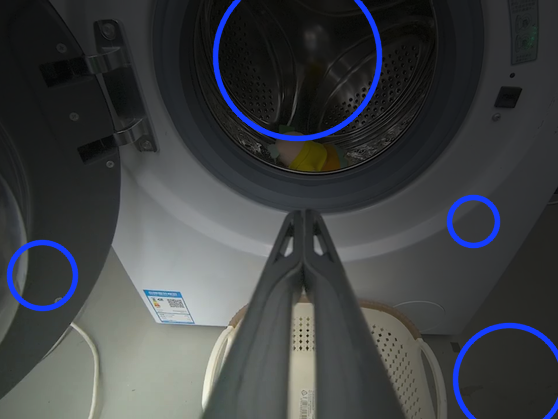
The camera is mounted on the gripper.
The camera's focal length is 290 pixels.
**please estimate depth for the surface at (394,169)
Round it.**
36 cm

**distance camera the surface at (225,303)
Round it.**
53 cm

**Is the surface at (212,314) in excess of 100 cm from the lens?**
nope

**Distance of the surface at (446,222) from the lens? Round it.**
37 cm

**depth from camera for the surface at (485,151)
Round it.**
32 cm

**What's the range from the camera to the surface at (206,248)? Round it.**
46 cm

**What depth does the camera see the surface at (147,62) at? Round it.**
33 cm

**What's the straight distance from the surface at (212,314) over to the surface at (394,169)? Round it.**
43 cm

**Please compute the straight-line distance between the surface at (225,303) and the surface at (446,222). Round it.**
40 cm

